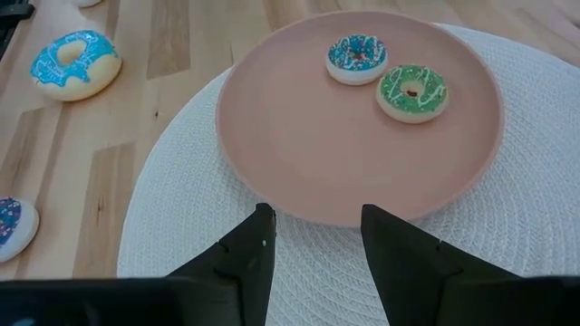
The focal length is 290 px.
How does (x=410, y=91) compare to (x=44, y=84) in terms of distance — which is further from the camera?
(x=44, y=84)

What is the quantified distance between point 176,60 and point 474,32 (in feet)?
0.930

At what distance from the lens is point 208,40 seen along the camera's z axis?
30.9cm

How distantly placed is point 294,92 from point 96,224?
18.3 centimetres

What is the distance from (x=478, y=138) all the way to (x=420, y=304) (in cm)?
16.0

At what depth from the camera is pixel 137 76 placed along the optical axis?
0.295 meters

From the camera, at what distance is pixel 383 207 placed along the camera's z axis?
182 millimetres

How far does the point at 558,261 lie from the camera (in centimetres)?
16.2

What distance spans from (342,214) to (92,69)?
0.879 ft

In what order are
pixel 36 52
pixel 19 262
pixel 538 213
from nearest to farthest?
pixel 538 213, pixel 19 262, pixel 36 52

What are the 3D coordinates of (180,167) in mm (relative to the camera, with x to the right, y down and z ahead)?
(-84, 0, 228)

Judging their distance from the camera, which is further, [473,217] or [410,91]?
[410,91]

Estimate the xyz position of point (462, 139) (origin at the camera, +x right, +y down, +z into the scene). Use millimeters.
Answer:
(117, -18, 195)

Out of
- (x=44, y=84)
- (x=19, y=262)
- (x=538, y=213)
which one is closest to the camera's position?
(x=538, y=213)

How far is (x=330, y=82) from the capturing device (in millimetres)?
244

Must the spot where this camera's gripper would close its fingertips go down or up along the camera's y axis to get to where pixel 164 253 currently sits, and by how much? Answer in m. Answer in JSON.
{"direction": "down", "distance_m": 0.039}

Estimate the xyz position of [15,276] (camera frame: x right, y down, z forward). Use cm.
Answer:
(-19.1, 7.7, 20.4)

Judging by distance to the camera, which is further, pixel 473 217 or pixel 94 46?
pixel 94 46

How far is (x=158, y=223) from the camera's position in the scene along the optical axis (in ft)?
0.678

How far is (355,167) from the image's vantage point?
203mm

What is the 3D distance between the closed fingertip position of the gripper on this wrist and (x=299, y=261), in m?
0.084

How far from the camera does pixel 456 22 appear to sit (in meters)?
0.270

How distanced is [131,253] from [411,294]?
0.619 ft

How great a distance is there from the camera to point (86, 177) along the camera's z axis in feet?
0.783

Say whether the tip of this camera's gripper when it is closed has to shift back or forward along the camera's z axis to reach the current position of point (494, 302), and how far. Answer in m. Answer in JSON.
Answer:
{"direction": "back", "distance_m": 0.063}

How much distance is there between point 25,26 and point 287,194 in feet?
1.428

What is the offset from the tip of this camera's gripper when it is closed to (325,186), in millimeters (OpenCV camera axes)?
(15, -5, 89)
